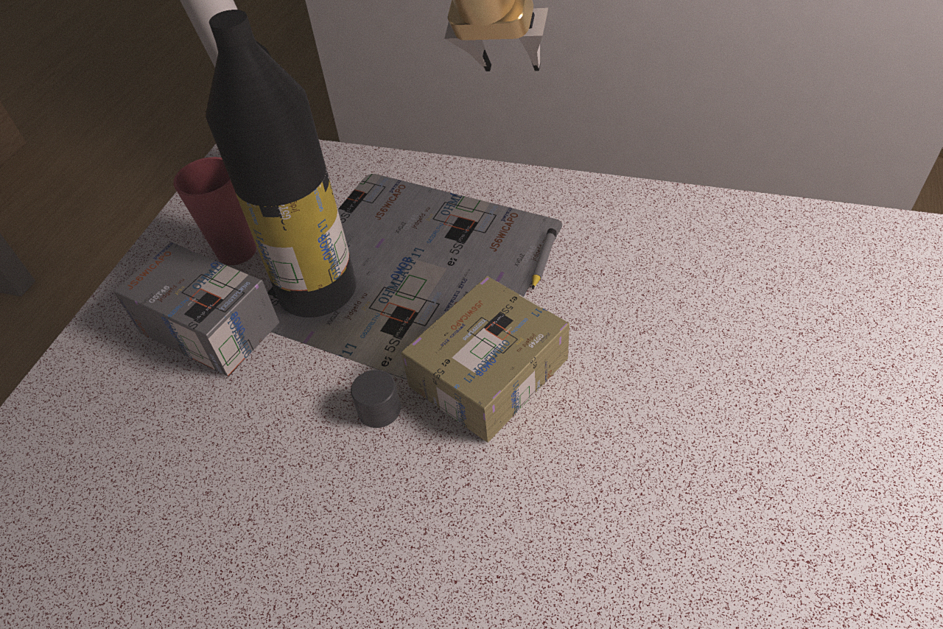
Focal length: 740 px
**Question:** Let me know the depth of the box located at (486, 356). Answer in centimetres.
**Answer:** From where the picture was taken, the box located at (486, 356) is about 66.9 cm away.

**Question:** The surface at (29, 606) is how far from the camera? Answer in centimetres.
**Answer:** The z-distance from the camera to the surface at (29, 606) is 60.5 cm.

**Question:** Give me the depth of the cup located at (216, 209). Answer in centimetres.
**Answer:** Looking through the camera, the cup located at (216, 209) is about 78.3 cm away.

**Question:** Give me the depth of the pen located at (543, 256). Answer in centimetres.
**Answer:** The pen located at (543, 256) lies at roughly 81.2 cm from the camera.

**Question:** Give me the range from the camera to the cylinder located at (376, 398). Answer in centimetres.
**Answer:** The cylinder located at (376, 398) has a depth from the camera of 67.1 cm.

**Question:** Looking at this photo, what's the depth of the surface at (160, 243)? Answer in centimetres.
**Answer:** As far as I can tell, the surface at (160, 243) is 88.8 cm from the camera.

**Question:** How far back from the lens is the surface at (826, 366)? Answer in centimetres.
**Answer:** Measured from the camera, the surface at (826, 366) is 70.5 cm away.

**Question:** distance camera the surface at (298, 432)
Answer in centimetres.
**Answer:** In camera coordinates, the surface at (298, 432) has a depth of 69.8 cm.

